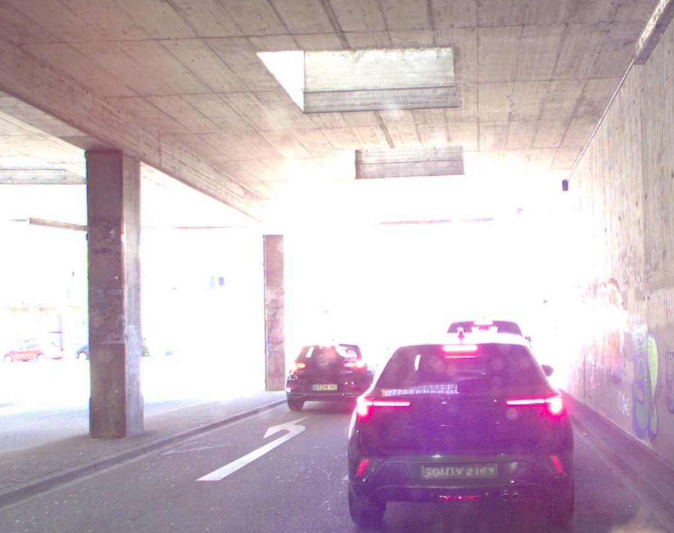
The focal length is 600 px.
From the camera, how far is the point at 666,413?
5830 mm

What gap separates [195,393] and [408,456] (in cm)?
1399

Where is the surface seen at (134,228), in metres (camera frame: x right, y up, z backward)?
(-2.76, 0.49, -9.89)

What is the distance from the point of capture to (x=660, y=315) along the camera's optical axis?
6.08m

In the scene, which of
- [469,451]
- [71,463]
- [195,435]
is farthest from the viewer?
[195,435]

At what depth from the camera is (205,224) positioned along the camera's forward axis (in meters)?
19.0

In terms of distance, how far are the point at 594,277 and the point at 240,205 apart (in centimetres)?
761

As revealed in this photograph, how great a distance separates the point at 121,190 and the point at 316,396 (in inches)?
193

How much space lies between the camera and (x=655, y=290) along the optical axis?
248 inches

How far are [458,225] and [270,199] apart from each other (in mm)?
5639

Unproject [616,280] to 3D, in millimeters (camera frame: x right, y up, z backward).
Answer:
(4106, -173, -8163)

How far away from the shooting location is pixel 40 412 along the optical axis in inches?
596

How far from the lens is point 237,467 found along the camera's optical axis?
23.7 ft

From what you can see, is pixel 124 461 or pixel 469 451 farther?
pixel 124 461

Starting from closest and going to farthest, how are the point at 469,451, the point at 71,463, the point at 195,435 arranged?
the point at 469,451
the point at 71,463
the point at 195,435

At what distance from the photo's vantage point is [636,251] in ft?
23.1

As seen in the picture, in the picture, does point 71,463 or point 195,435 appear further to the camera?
point 195,435

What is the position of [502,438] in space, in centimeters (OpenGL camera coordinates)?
(122, -124, -416)

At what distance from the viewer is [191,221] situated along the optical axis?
60.6 feet

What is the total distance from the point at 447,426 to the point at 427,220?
14031mm

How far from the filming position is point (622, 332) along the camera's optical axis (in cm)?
790

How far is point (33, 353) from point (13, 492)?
48310mm
